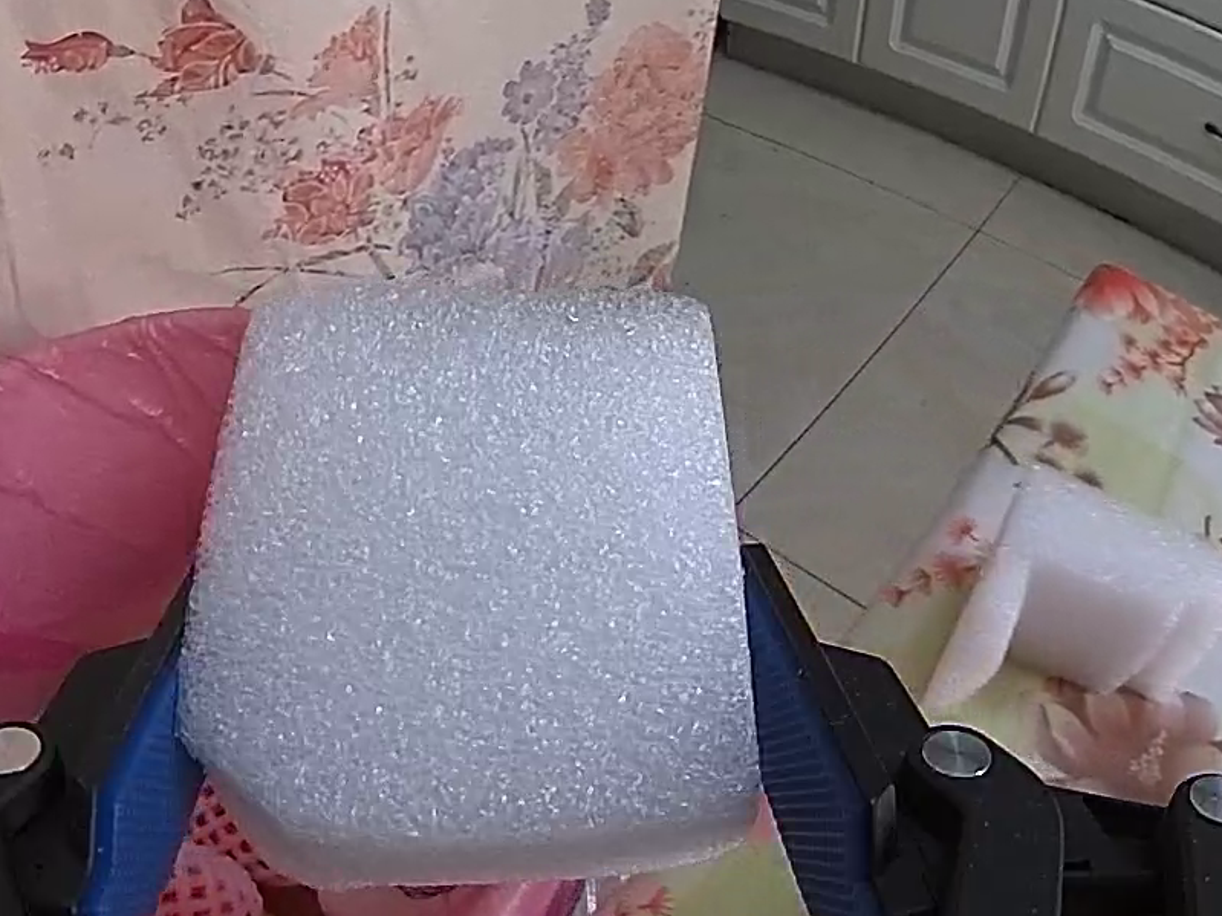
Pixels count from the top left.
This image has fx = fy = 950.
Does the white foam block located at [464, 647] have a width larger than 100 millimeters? No
